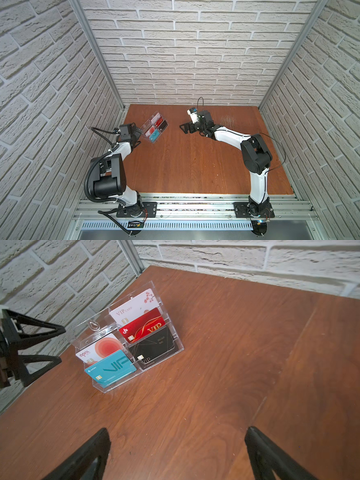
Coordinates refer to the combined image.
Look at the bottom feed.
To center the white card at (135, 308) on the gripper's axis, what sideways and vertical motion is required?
left 3.0 inches and up 1.7 inches
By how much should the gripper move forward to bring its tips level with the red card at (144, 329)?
about 8.2 inches
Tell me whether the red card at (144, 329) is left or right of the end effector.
left
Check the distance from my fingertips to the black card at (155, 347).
about 7.8 inches
